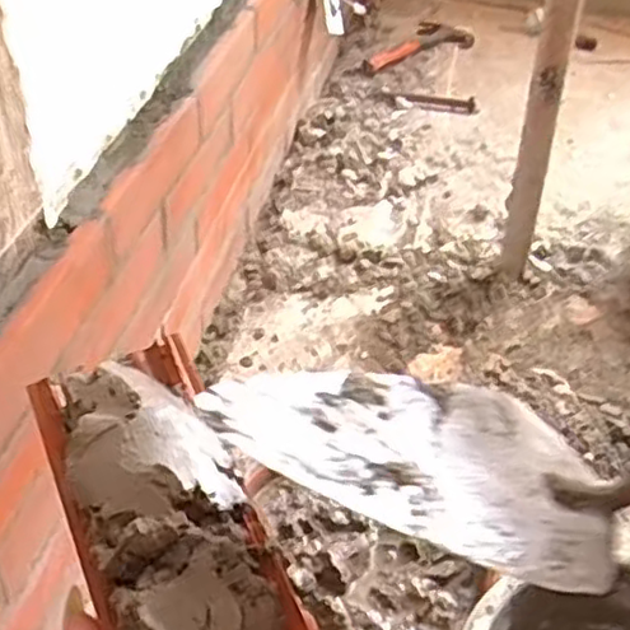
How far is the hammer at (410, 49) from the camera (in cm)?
180.3
